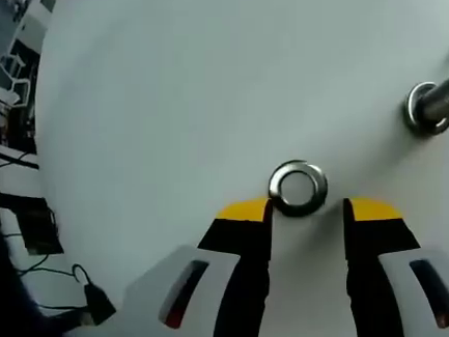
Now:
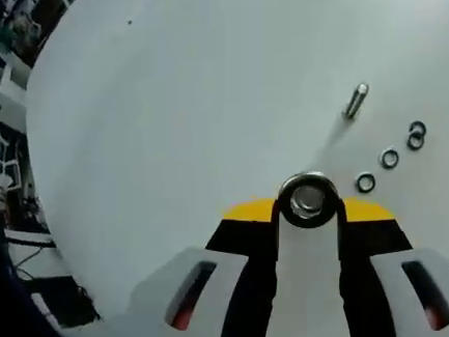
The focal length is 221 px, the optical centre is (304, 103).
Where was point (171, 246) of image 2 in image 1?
[187, 165]
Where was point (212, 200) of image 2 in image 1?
[275, 104]
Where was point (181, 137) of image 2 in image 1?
[251, 23]
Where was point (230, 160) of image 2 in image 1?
[316, 57]
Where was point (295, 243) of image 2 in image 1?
[379, 183]
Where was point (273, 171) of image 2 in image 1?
[370, 81]
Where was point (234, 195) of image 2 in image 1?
[312, 101]
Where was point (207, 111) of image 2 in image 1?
[294, 2]
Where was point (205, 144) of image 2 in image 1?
[284, 34]
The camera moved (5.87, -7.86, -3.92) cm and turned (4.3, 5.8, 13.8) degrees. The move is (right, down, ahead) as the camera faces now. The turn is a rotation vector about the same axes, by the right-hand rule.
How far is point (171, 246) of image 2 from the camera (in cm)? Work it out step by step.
Match in image 1: (187, 165)
Lens distortion: too large to triangulate
Estimated depth ≈ 17.3 cm
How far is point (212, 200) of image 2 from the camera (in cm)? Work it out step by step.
Match in image 1: (275, 104)
Lens distortion: too large to triangulate
Estimated depth ≈ 19.3 cm
